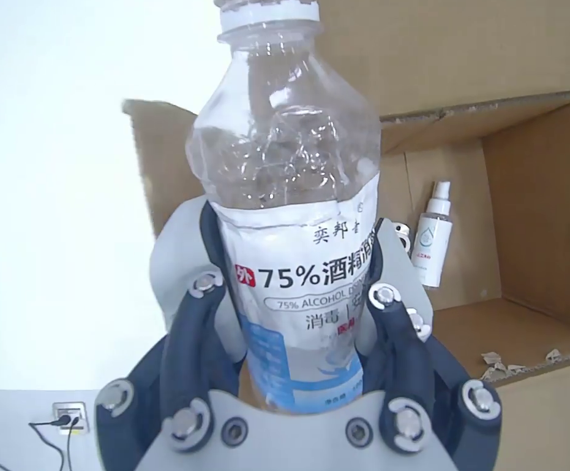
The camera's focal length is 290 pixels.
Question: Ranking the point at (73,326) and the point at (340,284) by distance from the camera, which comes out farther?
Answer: the point at (73,326)

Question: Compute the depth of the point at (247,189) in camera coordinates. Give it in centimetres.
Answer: about 8.3 cm

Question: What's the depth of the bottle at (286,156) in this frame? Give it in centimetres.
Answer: about 8.0 cm

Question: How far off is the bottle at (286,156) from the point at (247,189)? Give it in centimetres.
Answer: about 1.4 cm

